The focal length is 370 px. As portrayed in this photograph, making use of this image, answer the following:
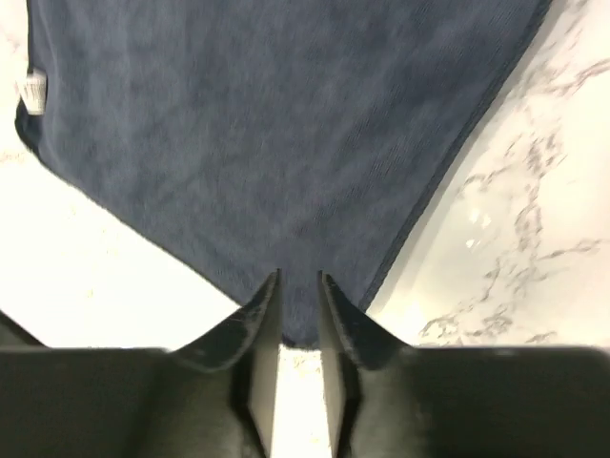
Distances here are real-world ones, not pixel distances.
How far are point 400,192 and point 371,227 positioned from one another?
24 millimetres

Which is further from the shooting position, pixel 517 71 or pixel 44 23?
pixel 44 23

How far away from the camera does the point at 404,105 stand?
7.23 inches

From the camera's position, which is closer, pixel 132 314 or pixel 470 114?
pixel 470 114

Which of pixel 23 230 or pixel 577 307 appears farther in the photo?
pixel 23 230

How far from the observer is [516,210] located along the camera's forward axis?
7.09 inches

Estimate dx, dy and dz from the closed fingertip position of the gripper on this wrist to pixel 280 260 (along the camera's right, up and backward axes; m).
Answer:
(-0.012, 0.002, -0.079)

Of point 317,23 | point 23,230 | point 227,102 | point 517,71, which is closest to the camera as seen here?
point 517,71

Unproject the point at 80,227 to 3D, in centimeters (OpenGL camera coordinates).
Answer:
(-17.4, 0.2, -28.9)

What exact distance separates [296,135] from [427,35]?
0.080 meters

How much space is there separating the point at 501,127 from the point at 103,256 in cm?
28.1

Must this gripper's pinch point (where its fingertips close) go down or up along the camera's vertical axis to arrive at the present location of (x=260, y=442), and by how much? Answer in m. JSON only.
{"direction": "down", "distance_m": 0.020}

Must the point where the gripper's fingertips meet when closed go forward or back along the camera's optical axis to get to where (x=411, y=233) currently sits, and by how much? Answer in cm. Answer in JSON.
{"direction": "forward", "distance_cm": 5.1}

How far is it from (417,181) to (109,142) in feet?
0.686

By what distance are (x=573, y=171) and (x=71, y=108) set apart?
1.026 feet

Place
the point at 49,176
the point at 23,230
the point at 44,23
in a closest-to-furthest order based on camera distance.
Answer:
the point at 44,23 < the point at 49,176 < the point at 23,230

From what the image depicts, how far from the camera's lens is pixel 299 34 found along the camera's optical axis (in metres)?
0.194

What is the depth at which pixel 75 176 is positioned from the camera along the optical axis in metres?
0.277

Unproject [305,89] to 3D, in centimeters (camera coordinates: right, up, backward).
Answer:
(0.1, 7.5, -19.8)

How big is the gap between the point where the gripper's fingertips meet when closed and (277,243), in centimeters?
7.8

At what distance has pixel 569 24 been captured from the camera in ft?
0.521

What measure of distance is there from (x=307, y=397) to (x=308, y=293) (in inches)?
2.92

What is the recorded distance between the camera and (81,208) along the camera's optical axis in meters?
0.285

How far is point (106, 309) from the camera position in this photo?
0.975ft

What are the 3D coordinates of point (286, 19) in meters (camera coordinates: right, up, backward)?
(-0.009, 0.110, -0.194)

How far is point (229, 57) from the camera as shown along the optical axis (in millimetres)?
209

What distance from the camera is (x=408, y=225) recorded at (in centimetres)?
19.4
